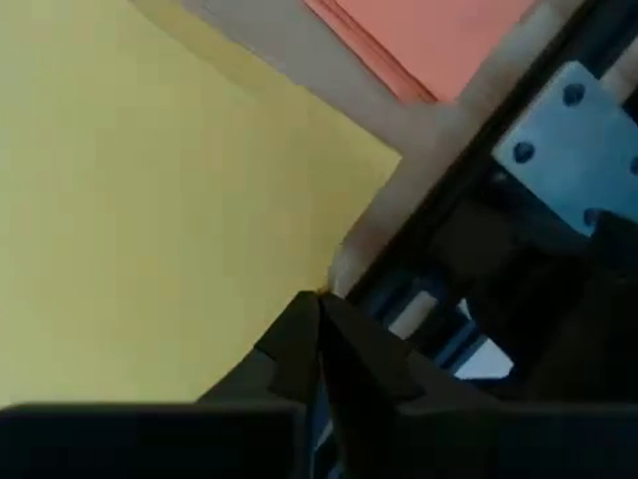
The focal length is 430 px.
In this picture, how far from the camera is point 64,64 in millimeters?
150
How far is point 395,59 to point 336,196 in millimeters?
59
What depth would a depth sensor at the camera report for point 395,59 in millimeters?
171
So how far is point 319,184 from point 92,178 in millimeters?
94
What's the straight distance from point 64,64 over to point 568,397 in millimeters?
189
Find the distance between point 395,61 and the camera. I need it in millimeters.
173
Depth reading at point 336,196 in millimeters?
191
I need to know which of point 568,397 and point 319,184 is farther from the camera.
point 319,184
